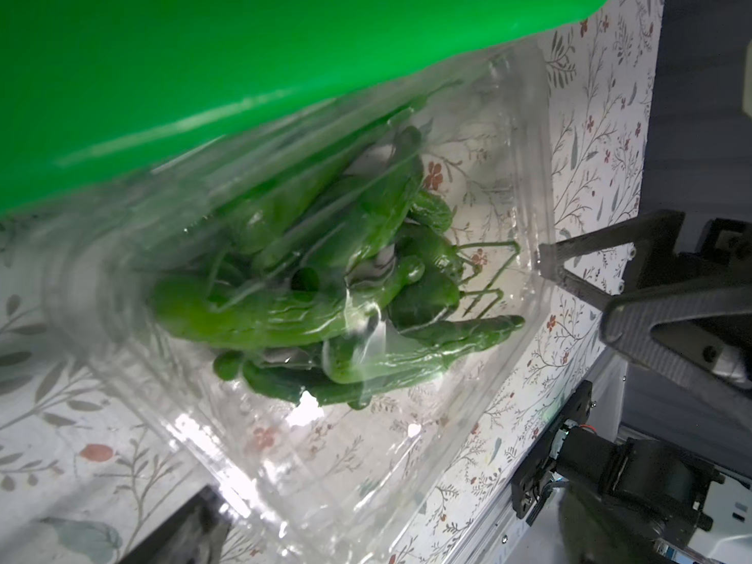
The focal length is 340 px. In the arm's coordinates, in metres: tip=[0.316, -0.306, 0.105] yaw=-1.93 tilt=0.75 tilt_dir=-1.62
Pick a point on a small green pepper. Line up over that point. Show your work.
Small green pepper: pixel (221, 315)
Where the gripper would land: (290, 410)
Gap right in the image ≈ -0.022 m
Gap up in the image ≈ 0.042 m
Image right, in the arm's axes = (cos(yaw), sin(yaw)) = (cos(-1.93), sin(-1.93)) = (-0.352, -0.936)
Image up, in the arm's axes = (-sin(yaw), cos(yaw)) = (0.936, -0.352)
Move = gap right * image right + gap up * image up = -0.022 * (-0.352, -0.936) + 0.042 * (0.936, -0.352) = (0.047, 0.006) m
Goal = tip + move = (0.316, -0.306) + (0.047, 0.006) = (0.363, -0.300) m
Distance to move = sqrt(0.047^2 + 0.006^2) = 0.047 m
Lined up before the move (within 0.02 m)? 0.047 >= 0.02, so no
